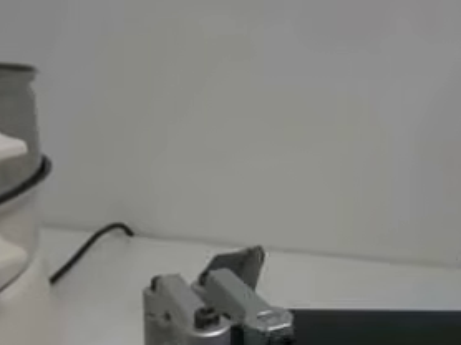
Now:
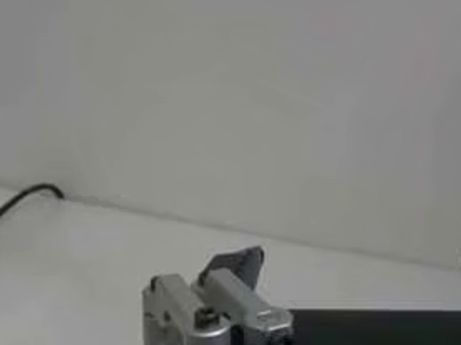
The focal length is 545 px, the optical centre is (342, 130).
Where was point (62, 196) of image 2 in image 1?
[131, 234]
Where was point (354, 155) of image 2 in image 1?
[410, 168]
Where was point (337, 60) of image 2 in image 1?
[385, 77]
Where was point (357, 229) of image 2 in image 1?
[420, 241]
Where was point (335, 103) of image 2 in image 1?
[387, 119]
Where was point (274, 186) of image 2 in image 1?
[334, 206]
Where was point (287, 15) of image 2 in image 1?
[333, 40]
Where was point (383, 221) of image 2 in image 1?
[445, 230]
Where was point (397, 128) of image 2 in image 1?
[450, 138]
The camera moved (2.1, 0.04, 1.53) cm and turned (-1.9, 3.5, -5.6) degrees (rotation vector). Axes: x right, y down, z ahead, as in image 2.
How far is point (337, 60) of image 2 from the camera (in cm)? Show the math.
Same point in image 1: (385, 77)
Lens distortion: small
Without the rotation = (385, 77) rotated by (1.9, -3.5, 5.6) degrees = (358, 62)
Parallax in x = 358 - 337 = 21 px
Pixels from centre = 358 - 342 = 16 px
Depth = (focal length · move right - pixels from centre · move ahead) / parallax = (545 · 2.1 - 16 · 1.53) / 21 = (1144.5 - 24.48) / 21 = 1120.02 / 21 = 53.3 cm
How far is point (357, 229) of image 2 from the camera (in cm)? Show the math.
Same point in image 1: (420, 241)
Lens distortion: small
Without the rotation = (420, 241) rotated by (1.9, -3.5, 5.6) degrees = (376, 227)
Parallax in x = 376 - 357 = 19 px
Pixels from centre = 376 - 342 = 34 px
Depth = (focal length · move right - pixels from centre · move ahead) / parallax = (545 · 2.1 - 34 · 1.53) / 19 = (1144.5 - 52.02) / 19 = 1092.48 / 19 = 57.5 cm
